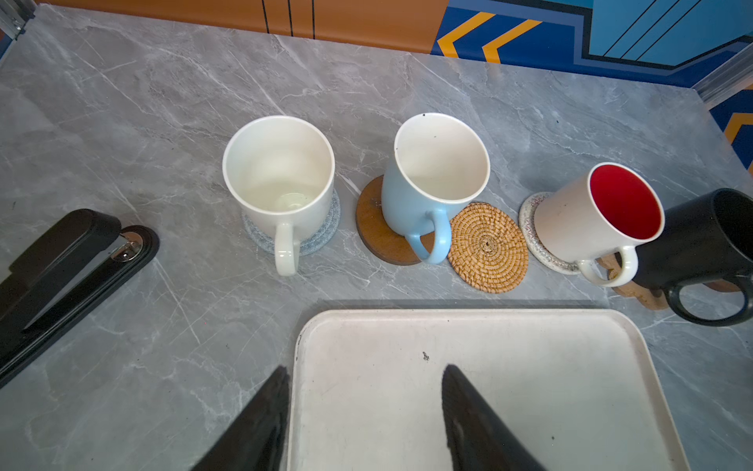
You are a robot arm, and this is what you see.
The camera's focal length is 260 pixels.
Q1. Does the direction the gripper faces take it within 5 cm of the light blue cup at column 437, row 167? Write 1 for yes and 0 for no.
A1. 0

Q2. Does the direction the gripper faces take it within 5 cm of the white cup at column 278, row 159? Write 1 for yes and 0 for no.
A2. 0

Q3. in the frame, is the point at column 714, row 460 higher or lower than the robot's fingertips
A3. lower

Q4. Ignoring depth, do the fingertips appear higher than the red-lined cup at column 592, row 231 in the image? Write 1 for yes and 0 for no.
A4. 0

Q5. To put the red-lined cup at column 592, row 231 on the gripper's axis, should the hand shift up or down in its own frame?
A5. down

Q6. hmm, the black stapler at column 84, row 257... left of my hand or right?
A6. left

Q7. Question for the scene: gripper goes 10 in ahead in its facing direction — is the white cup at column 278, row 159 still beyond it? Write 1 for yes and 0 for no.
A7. 0

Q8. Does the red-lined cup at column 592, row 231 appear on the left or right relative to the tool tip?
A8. right

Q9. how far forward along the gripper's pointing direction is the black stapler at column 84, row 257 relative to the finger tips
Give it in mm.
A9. 124 mm

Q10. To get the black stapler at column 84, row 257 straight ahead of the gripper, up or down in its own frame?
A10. down

